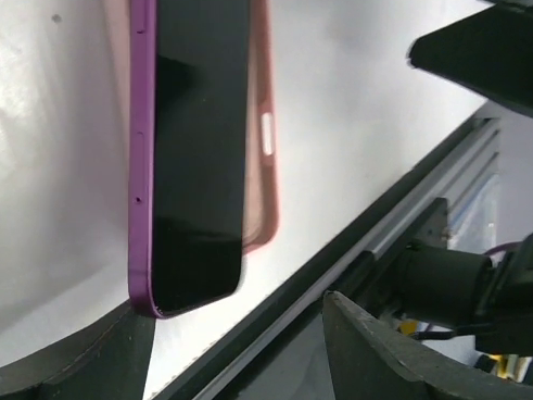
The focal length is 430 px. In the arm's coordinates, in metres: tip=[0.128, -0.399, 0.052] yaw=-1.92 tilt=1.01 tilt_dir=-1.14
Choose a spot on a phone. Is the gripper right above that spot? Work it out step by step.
Phone: pixel (189, 27)
Going straight down, the gripper lands at: (208, 290)
Error right in the picture ≈ -0.004 m
Error up in the picture ≈ 0.089 m
Picture right, in the arm's axes = (cos(yaw), sin(yaw)) = (cos(-1.92), sin(-1.92)) = (-0.342, -0.940)
Picture up, in the arm's axes = (-sin(yaw), cos(yaw)) = (0.940, -0.342)
Move = error right · picture right + error up · picture up = -0.004 · (-0.342, -0.940) + 0.089 · (0.940, -0.342) = (0.085, -0.027) m
Target = tip + move = (0.128, -0.399) + (0.085, -0.027) = (0.213, -0.426) m
Length of the move = √(0.085² + (-0.027)²) = 0.089 m
Lined up (within 0.02 m)? 0.089 ≥ 0.02, so no
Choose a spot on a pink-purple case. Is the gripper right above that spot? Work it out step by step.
Pink-purple case: pixel (146, 147)
Going straight down, the gripper lands at: (208, 290)
Error right in the picture ≈ -0.027 m
Error up in the picture ≈ 0.052 m
Picture right, in the arm's axes = (cos(yaw), sin(yaw)) = (cos(-1.92), sin(-1.92)) = (-0.342, -0.940)
Picture up, in the arm's axes = (-sin(yaw), cos(yaw)) = (0.940, -0.342)
Move = error right · picture right + error up · picture up = -0.027 · (-0.342, -0.940) + 0.052 · (0.940, -0.342) = (0.058, 0.008) m
Target = tip + move = (0.128, -0.399) + (0.058, 0.008) = (0.186, -0.391) m
Length of the move = √(0.058² + 0.008²) = 0.059 m
Lined up (within 0.02 m)? 0.059 ≥ 0.02, so no
